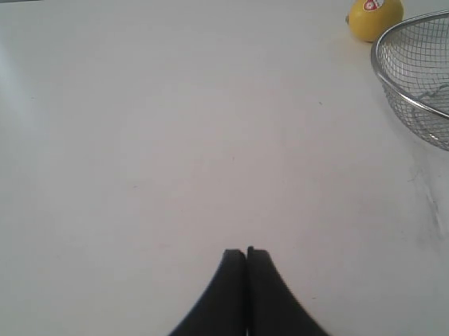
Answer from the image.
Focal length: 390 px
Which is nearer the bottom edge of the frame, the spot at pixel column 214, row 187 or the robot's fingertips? The robot's fingertips are nearer the bottom of the frame than the spot at pixel column 214, row 187.
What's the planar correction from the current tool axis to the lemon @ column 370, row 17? The lateral and vertical move bringing the gripper in line with the lemon @ column 370, row 17 is 148 millimeters to the right and 80 millimeters up.
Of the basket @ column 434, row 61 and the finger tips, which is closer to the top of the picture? The basket @ column 434, row 61 is nearer the top of the picture than the finger tips.
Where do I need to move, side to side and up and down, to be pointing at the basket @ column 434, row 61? For the TCP to aim directly at the basket @ column 434, row 61, the required in-plane correction is 191 millimeters to the right and 38 millimeters up.
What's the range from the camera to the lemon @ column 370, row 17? The lemon @ column 370, row 17 appears at a camera distance of 456 millimeters.
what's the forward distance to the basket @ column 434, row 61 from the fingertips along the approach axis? Measured along the approach axis, the fingertips are short of the basket @ column 434, row 61 by 307 millimeters.
